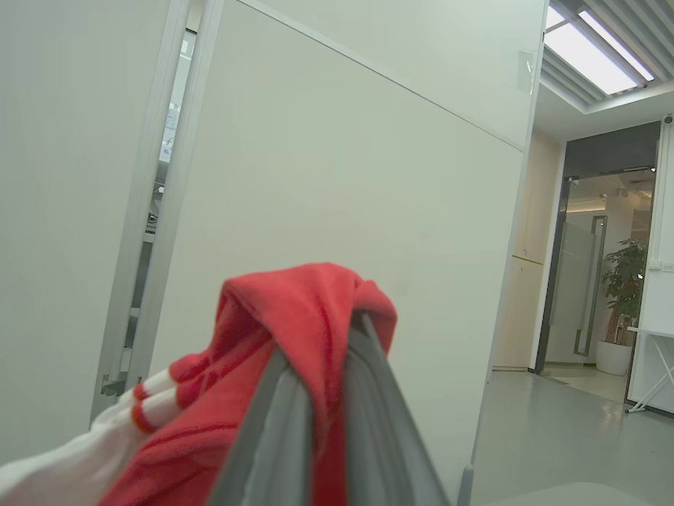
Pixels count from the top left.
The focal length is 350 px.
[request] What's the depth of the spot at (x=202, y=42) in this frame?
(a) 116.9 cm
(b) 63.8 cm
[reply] b
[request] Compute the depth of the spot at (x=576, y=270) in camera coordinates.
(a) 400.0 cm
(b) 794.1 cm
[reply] a
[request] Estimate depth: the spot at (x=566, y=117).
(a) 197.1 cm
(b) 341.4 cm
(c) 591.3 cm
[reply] b
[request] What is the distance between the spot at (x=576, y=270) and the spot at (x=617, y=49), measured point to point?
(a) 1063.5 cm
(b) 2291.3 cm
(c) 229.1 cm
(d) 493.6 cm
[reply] c
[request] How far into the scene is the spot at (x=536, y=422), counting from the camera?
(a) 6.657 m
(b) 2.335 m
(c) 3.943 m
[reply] b
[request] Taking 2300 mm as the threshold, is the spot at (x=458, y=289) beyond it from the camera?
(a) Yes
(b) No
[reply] b
